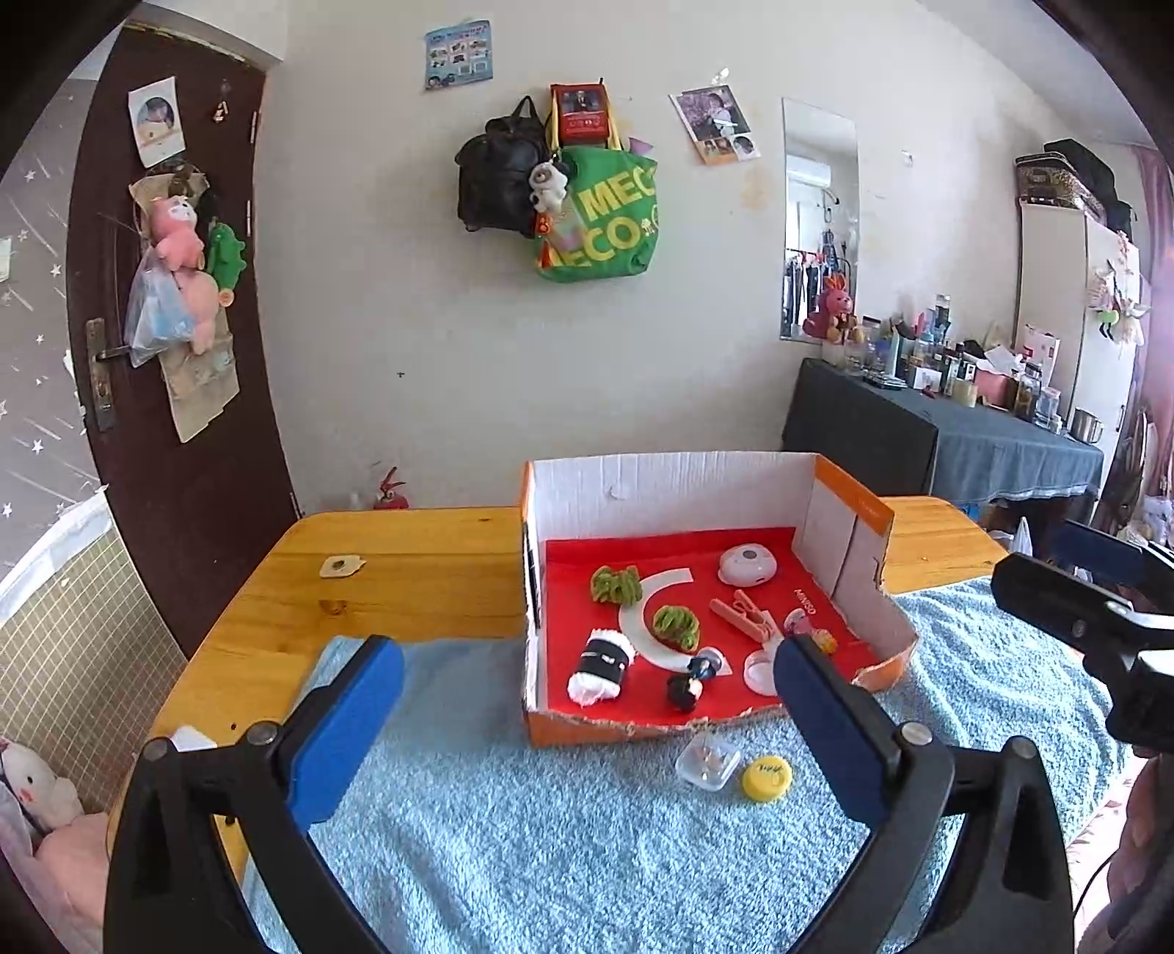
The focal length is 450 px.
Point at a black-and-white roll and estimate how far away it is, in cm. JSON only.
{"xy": [602, 664], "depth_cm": 29.6}
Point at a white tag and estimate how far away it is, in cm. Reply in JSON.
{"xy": [341, 565], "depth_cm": 44.6}
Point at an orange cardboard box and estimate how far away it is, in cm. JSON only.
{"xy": [851, 506], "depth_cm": 34.4}
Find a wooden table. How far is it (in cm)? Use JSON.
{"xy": [411, 565], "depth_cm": 44.8}
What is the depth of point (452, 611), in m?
0.386
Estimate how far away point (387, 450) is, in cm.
131.6
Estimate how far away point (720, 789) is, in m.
0.222
